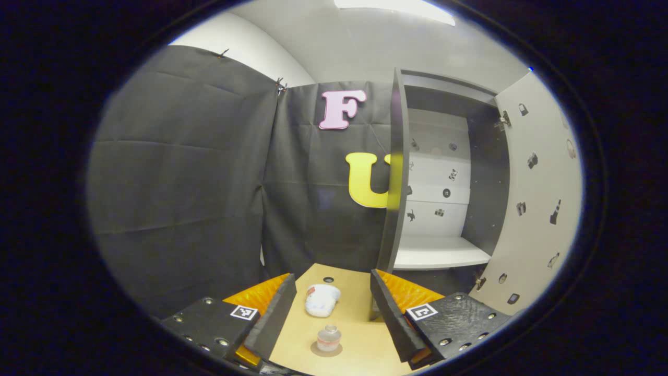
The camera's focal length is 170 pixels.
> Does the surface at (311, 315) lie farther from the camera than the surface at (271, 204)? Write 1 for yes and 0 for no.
0
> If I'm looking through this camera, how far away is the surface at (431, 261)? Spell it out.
Thirty-nine centimetres
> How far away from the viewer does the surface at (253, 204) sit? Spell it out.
Ninety-three centimetres
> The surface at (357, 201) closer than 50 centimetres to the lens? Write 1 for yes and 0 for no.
0
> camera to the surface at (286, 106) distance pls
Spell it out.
One hundred one centimetres
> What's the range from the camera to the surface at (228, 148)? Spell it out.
Seventy-seven centimetres
